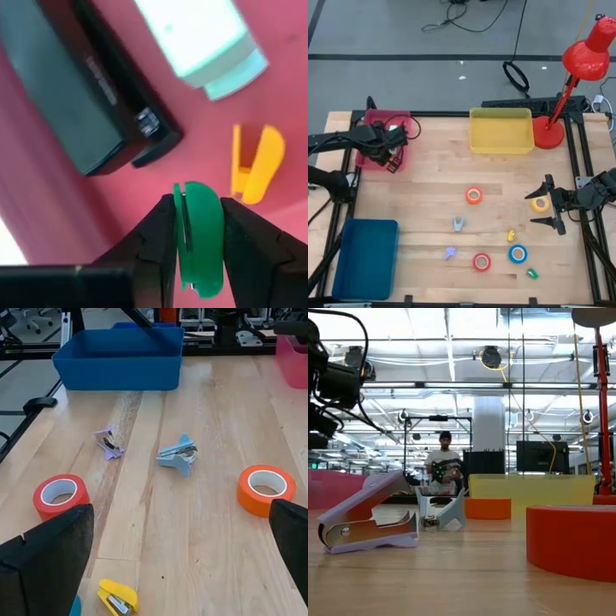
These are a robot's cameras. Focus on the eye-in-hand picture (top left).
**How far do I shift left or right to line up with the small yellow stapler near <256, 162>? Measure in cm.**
3.2 centimeters to the right

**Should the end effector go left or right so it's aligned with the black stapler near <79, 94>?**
left

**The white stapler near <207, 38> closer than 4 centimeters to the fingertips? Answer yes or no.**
no

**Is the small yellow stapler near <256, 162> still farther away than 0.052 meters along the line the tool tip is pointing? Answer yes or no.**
no

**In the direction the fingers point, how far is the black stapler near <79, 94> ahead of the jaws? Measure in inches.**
0.7 inches

